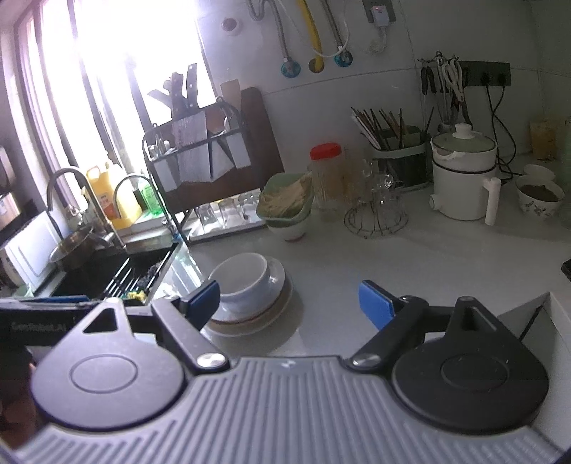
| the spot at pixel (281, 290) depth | 45 cm. |
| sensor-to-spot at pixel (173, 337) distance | 6 cm. |
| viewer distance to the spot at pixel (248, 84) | 70 cm. |
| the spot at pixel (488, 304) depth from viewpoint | 33 cm. |
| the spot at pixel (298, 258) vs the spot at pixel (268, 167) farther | The spot at pixel (268, 167). |
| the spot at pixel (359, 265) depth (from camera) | 53 cm. |
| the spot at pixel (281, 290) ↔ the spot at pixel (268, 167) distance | 40 cm. |
